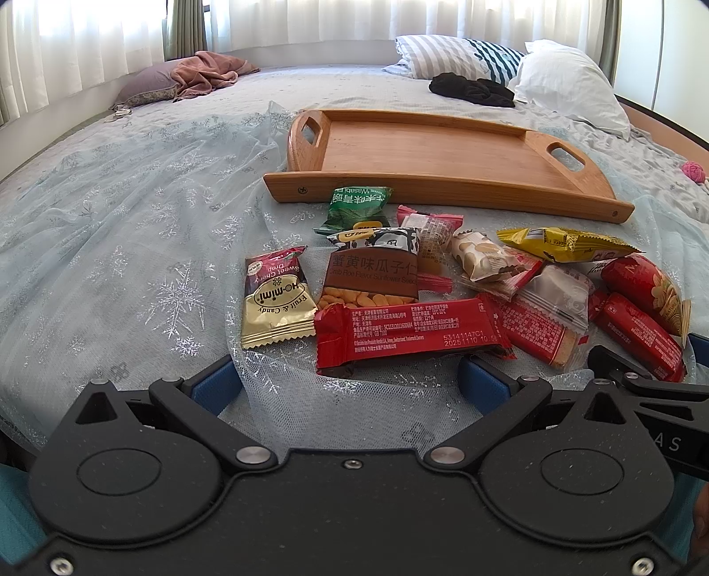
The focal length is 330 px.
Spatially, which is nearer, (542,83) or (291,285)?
(291,285)

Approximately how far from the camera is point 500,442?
0.207ft

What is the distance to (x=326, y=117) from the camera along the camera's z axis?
433mm

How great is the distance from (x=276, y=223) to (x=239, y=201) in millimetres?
55

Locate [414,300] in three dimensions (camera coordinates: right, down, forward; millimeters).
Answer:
(31, 11, 166)

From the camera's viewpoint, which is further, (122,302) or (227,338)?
(122,302)

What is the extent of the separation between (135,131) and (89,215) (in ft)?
1.486

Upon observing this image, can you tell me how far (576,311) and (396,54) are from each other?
5.598 feet

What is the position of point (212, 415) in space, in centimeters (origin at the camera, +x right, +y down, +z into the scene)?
(-3.5, 3.4, 7.2)

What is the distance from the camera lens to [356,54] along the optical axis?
1.411 m

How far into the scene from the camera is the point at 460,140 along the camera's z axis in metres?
0.397

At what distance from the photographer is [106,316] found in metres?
0.163

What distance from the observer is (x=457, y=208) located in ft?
0.874

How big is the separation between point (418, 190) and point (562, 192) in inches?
5.54

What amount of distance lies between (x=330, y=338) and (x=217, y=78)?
1.189 meters

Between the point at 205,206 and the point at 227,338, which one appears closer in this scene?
the point at 227,338

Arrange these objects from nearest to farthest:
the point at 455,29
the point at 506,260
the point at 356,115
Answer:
1. the point at 506,260
2. the point at 356,115
3. the point at 455,29

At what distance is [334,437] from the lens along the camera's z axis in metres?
0.119

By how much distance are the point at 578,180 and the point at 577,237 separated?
0.222 meters

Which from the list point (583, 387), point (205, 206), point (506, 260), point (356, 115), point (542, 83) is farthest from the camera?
point (542, 83)

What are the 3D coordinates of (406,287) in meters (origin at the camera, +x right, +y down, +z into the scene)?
(0.027, 0.004, 0.169)

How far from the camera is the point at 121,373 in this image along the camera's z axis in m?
0.136

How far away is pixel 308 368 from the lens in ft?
0.478
